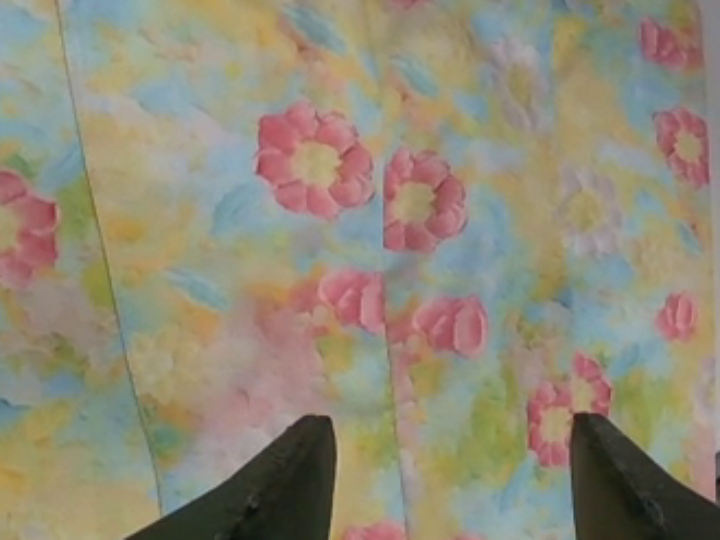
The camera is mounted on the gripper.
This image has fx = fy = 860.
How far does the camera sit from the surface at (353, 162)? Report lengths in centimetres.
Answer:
about 36.7 cm
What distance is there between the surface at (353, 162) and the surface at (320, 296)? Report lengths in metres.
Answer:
about 0.059 m
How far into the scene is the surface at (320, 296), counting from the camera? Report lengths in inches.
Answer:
about 14.3 in
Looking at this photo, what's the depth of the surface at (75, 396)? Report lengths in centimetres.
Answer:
about 30.8 cm
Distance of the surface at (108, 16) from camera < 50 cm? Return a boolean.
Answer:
true
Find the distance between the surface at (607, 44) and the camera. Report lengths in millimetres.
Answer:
about 462 mm
